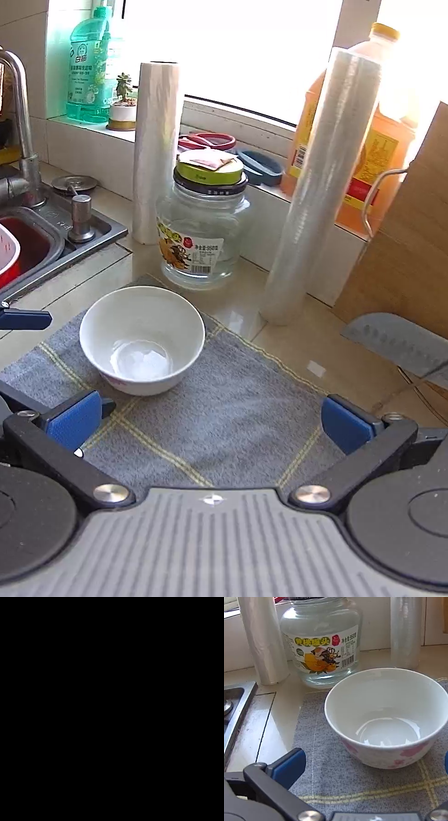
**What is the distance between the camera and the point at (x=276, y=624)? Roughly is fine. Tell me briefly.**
It's about 31 centimeters away.

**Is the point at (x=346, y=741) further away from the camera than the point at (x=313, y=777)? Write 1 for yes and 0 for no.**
0

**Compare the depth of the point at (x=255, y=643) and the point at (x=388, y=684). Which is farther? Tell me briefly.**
The point at (x=255, y=643) is farther.

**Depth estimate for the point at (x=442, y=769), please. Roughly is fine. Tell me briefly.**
The camera is 18 centimeters from the point at (x=442, y=769).

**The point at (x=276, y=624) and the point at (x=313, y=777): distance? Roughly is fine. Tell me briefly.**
Looks like 23 centimeters.

